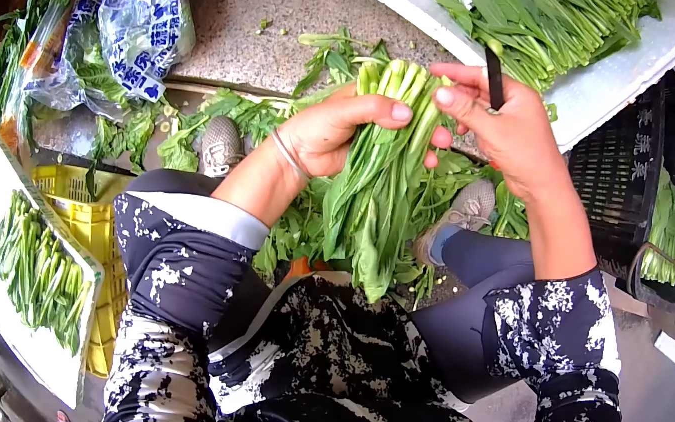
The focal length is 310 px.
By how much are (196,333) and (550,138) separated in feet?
1.074

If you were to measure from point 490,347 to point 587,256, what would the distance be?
0.180 meters

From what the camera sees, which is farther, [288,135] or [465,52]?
[465,52]

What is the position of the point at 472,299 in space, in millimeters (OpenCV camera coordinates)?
(176, 113, 362)

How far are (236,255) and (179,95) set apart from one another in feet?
2.086

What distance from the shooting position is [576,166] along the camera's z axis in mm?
548

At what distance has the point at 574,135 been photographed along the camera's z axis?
14.68 inches

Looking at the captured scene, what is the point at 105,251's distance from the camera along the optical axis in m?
0.445

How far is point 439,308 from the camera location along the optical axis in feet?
1.328

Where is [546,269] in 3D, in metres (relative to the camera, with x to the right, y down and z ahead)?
(0.180, 0.047, 0.218)

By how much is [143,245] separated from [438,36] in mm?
458

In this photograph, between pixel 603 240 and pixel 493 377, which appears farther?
pixel 603 240

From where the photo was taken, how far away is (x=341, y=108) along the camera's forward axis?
0.213 metres

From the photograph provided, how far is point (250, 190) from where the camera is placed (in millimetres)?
245

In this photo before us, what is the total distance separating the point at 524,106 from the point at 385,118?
105 mm

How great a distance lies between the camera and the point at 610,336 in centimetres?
18.6

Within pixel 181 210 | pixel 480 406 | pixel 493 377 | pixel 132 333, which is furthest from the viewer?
pixel 480 406

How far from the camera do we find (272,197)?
0.258 metres

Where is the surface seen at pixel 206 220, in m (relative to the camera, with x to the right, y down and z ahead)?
(-0.107, 0.006, 0.237)

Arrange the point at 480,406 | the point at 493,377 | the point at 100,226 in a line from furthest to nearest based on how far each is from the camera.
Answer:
1. the point at 480,406
2. the point at 100,226
3. the point at 493,377

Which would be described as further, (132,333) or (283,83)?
(283,83)

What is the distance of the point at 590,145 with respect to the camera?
1.653ft

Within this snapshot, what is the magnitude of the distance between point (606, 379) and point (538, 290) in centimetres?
12.0
